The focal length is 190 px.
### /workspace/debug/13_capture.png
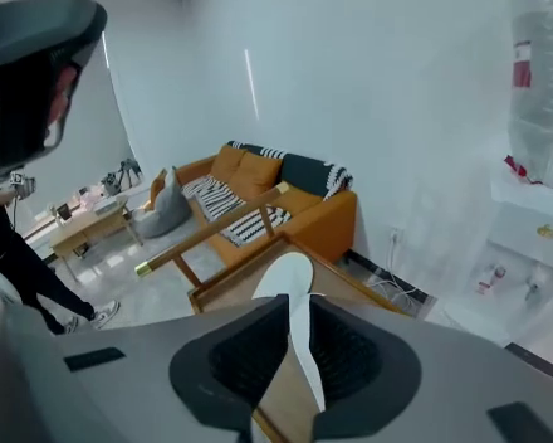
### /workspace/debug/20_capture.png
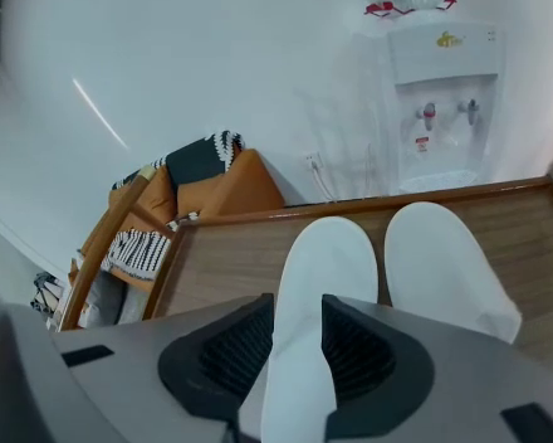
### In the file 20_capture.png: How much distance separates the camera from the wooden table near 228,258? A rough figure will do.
The wooden table near 228,258 appears at a camera distance of 30 cm.

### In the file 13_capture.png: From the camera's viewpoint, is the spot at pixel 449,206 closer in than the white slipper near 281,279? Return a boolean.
false

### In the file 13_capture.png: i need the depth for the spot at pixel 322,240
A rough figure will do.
Measured from the camera, the spot at pixel 322,240 is 90 cm away.

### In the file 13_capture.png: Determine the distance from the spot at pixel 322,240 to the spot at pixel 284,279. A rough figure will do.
The distance of the spot at pixel 322,240 from the spot at pixel 284,279 is about 55 cm.

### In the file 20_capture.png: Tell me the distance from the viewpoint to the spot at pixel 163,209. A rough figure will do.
Looking through the camera, the spot at pixel 163,209 is about 101 cm away.

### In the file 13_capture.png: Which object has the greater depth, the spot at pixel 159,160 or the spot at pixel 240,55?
Of the spot at pixel 159,160 and the spot at pixel 240,55, the one sitting further away is the spot at pixel 159,160.

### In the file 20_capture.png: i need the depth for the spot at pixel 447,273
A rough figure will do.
The z-distance from the camera to the spot at pixel 447,273 is 15 cm.

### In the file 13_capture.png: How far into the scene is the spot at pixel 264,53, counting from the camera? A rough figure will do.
The z-distance from the camera to the spot at pixel 264,53 is 94 cm.

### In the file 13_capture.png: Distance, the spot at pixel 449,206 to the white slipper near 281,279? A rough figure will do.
The direct distance between the spot at pixel 449,206 and the white slipper near 281,279 works out to 67 cm.

